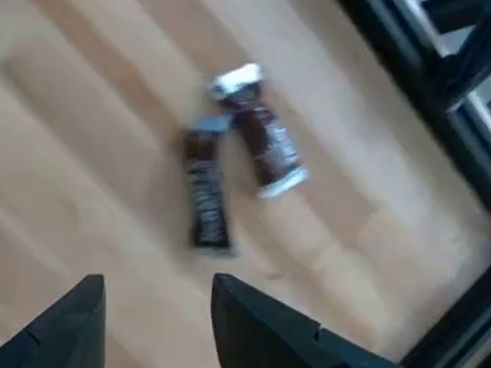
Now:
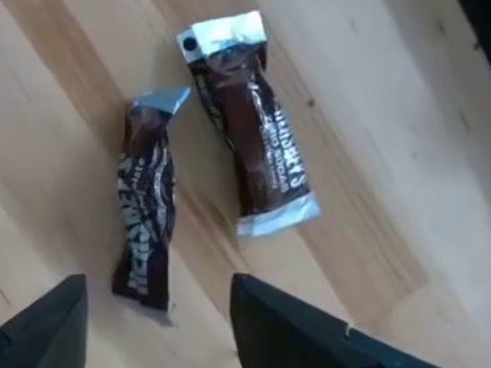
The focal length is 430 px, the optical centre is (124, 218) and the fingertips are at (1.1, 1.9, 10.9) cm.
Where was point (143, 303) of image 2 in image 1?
[216, 247]
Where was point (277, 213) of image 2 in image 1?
[281, 182]
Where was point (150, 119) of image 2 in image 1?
[205, 137]
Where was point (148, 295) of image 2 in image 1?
[221, 241]
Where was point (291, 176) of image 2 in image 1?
[287, 158]
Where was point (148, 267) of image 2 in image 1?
[218, 224]
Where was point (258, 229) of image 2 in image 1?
[271, 193]
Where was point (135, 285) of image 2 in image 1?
[208, 237]
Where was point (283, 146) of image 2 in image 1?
[279, 141]
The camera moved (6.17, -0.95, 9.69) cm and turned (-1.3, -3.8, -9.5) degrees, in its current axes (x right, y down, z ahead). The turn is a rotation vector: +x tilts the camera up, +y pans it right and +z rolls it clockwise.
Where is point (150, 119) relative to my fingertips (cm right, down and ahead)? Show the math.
Same point in image 1: (205, 137)
Lens distortion: small
Corrected for the turn = (205, 137) rotated by (1.3, 3.8, 9.5) degrees = (249, 143)
Parallax in x = 249 - 150 = 99 px
Pixels from centre = 249 - 124 = 125 px
Depth = (focal length * move right - pixels from centre * move ahead) / parallax = (430 * 6.17 - 125 * 9.69) / 99 = (2653.1 - 1211.25) / 99 = 1441.85 / 99 = 14.6 cm
Right of the camera = (x - centre x) * depth / focal length = (150 - 124) * 14.6 / 430 = 0.9 cm
Down from the camera = (y - centre y) * depth / focal length = (119 - 218) * 14.6 / 430 = -3.4 cm
From the fingertips = (right, down, depth) - fingertips = (0.9, -3.4, 14.6) - (1.1, 1.9, 10.9) = (-0.2, -5.3, 3.7) cm
Is that point where the fingertips would close? no
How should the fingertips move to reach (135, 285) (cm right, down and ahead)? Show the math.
Same point in image 1: (208, 237)
Lens distortion: small
Corrected for the turn = (208, 237) rotated by (1.3, 3.8, 9.5) degrees = (234, 244)
Parallax in x = 234 - 135 = 99 px
Pixels from centre = 234 - 124 = 110 px
Depth = (focal length * move right - pixels from centre * move ahead) / parallax = (430 * 6.17 - 110 * 9.69) / 99 = (2653.1 - 1065.9) / 99 = 1587.2 / 99 = 16.0 cm
Right of the camera = (x - centre x) * depth / focal length = (135 - 124) * 16.0 / 430 = 0.4 cm
Down from the camera = (y - centre y) * depth / focal length = (285 - 218) * 16.0 / 430 = 2.5 cm
From the fingertips = (right, down, depth) - fingertips = (0.4, 2.5, 16.0) - (1.1, 1.9, 10.9) = (-0.7, 0.6, 5.1) cm
Is that point where the fingertips would close? no
